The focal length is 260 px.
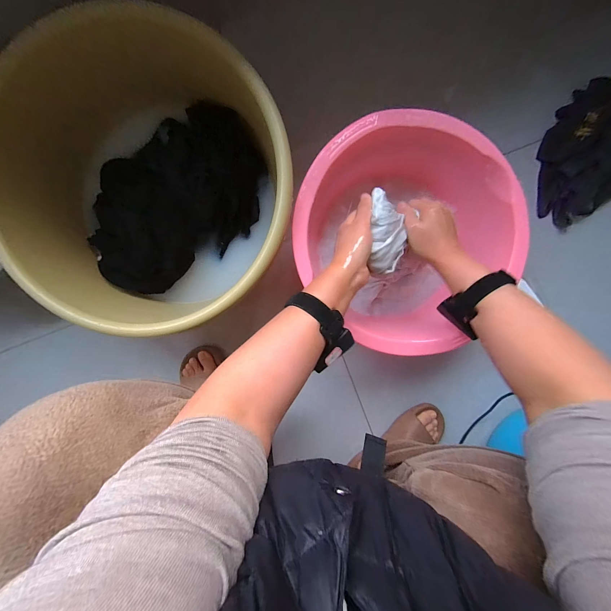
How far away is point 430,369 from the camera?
0.630 m

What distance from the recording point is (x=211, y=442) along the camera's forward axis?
0.197 metres

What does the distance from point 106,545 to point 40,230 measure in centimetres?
58.4

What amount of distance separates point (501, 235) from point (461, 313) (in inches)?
7.94

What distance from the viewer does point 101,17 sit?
390 mm

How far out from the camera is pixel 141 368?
2.139 feet

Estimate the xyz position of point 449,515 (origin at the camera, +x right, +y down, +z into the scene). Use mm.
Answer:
(143, 209, 256)

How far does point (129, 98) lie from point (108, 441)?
0.603 metres

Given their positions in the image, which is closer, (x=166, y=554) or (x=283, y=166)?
(x=166, y=554)

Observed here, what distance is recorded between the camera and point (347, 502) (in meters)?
0.185

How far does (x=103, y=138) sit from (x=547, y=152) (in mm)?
939

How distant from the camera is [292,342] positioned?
27.2cm

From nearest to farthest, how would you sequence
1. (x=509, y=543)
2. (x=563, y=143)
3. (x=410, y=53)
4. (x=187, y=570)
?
(x=187, y=570) < (x=509, y=543) < (x=563, y=143) < (x=410, y=53)

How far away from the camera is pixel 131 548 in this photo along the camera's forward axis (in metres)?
0.129

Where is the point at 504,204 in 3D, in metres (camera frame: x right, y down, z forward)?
(0.335, -0.170, 0.434)

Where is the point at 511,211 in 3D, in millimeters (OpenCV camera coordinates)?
(341, -155, 425)

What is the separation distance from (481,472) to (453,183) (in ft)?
1.518

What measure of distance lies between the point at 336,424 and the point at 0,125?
0.819m

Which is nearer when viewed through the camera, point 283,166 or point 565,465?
point 565,465

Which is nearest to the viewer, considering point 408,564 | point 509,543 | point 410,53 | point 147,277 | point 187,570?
point 187,570

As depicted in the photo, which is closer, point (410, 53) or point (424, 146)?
point (424, 146)

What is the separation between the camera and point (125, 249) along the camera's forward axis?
18.40 inches

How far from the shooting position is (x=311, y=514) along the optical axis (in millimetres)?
185
